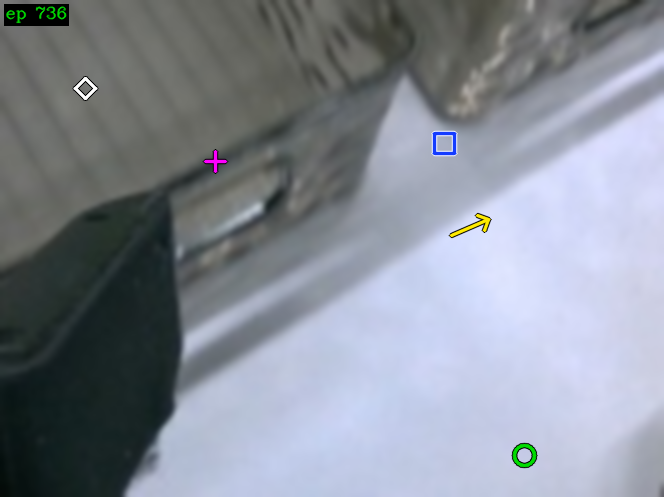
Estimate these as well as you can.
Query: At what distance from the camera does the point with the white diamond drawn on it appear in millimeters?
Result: 237 millimetres from the camera.
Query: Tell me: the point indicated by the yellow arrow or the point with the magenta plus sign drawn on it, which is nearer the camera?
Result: The point with the magenta plus sign drawn on it is in front.
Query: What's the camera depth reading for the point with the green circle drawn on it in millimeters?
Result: Maybe 217 millimetres.
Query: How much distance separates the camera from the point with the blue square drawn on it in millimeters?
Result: About 243 millimetres from the camera.
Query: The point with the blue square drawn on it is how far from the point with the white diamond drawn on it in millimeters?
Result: The distance is about 110 millimetres.
